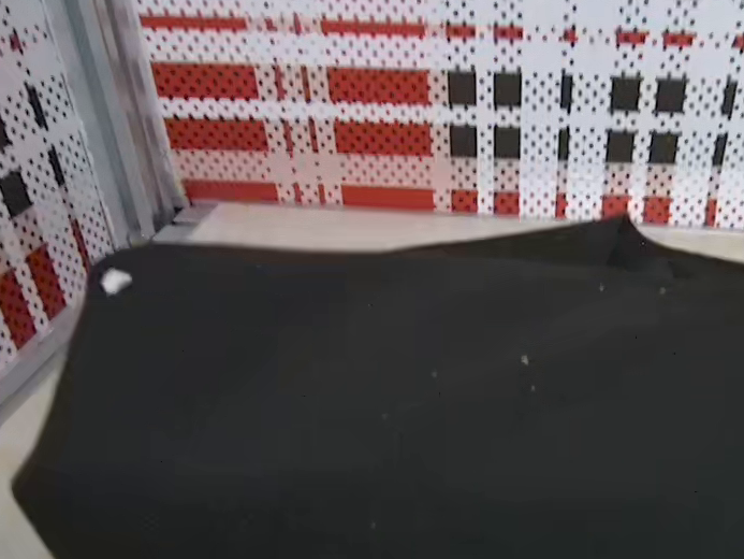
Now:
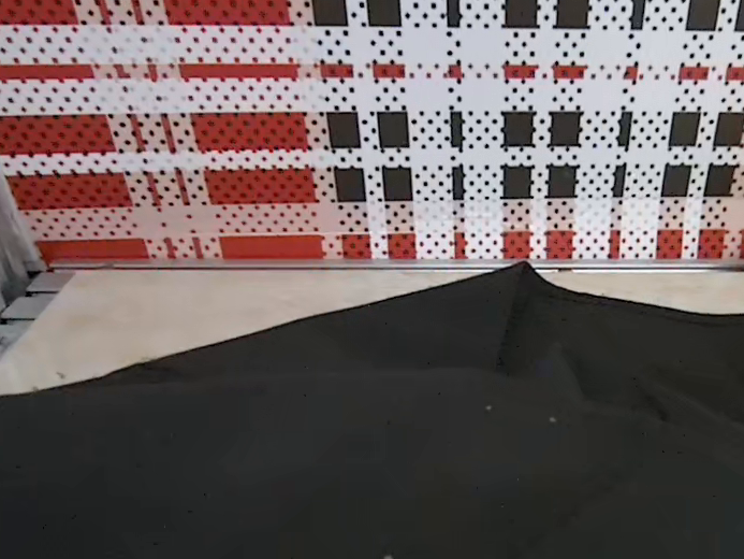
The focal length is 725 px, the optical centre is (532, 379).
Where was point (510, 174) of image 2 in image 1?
[614, 138]
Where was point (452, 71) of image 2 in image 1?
[567, 35]
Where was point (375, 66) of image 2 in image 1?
[495, 27]
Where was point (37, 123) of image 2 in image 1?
[194, 69]
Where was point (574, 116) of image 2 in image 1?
[680, 83]
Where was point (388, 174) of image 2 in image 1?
[498, 133]
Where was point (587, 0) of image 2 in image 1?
out of view
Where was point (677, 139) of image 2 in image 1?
out of view
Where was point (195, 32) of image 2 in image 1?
out of view
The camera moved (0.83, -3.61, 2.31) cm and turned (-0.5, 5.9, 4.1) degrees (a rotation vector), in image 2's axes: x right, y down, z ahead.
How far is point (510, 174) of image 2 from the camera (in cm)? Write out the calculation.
Same point in image 1: (614, 138)
Lens distortion: small, but non-square pixels can throw off triangulation
Estimated depth ≈ 48.3 cm
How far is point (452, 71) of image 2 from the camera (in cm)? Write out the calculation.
Same point in image 1: (567, 35)
Lens distortion: small, but non-square pixels can throw off triangulation
Estimated depth ≈ 44.1 cm
